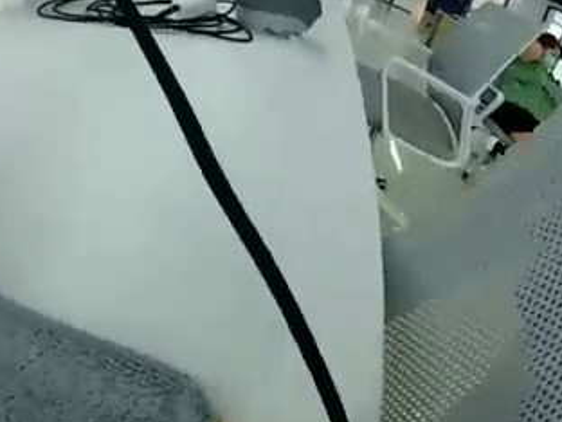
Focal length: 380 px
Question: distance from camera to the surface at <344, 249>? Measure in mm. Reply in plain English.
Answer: About 216 millimeters from the camera.

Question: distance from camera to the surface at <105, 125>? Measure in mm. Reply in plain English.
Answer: About 238 millimeters from the camera.

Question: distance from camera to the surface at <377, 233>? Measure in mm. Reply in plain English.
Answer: About 238 millimeters from the camera.

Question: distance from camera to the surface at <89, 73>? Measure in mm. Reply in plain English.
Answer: About 294 millimeters from the camera.

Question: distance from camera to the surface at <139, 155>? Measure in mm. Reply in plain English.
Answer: About 222 millimeters from the camera.

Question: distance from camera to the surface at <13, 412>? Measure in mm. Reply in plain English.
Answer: About 90 millimeters from the camera.

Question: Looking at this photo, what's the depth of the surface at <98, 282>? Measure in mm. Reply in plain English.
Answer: It's 149 millimeters away.

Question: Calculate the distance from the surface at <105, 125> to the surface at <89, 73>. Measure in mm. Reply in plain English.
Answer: About 98 millimeters.

